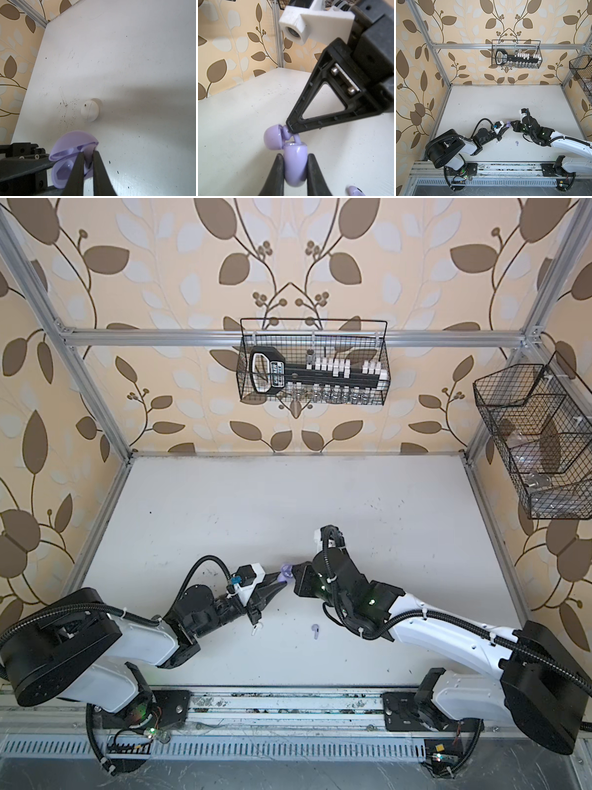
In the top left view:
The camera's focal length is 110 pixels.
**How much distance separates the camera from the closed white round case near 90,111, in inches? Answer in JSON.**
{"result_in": 10.3}

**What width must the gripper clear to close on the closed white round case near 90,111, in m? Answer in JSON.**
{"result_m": 0.046}

